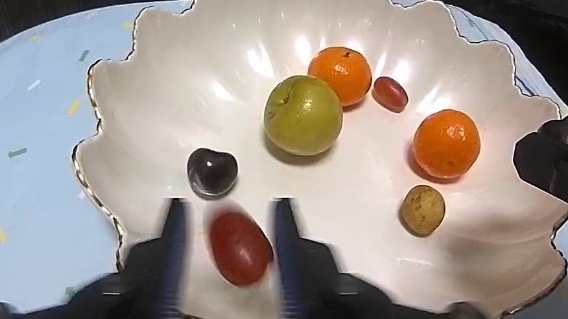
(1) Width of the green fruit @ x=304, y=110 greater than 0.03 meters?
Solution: yes
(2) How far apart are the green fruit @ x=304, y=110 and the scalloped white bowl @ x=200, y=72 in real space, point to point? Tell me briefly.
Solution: The distance is about 0.086 meters.
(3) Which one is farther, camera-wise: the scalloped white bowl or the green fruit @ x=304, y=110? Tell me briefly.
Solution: The more distant is the scalloped white bowl.
